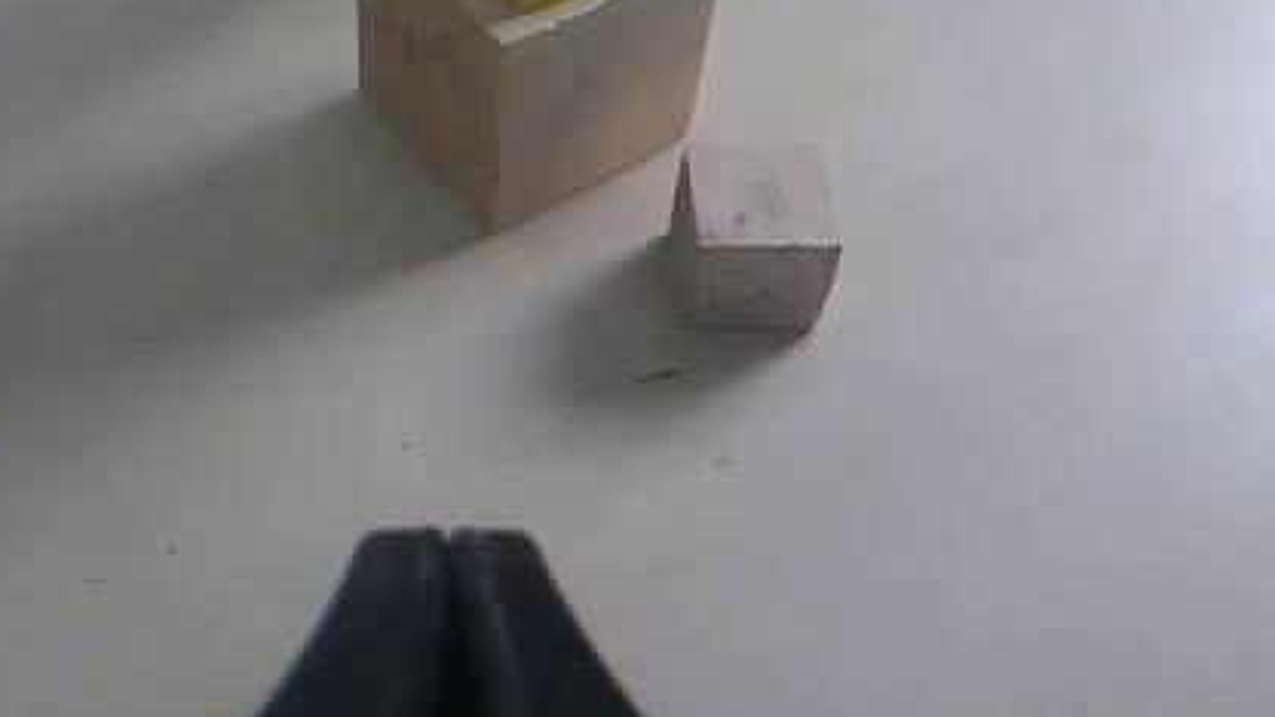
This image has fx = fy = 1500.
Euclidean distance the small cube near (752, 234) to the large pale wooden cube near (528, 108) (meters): 0.07
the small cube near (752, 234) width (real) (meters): 0.05
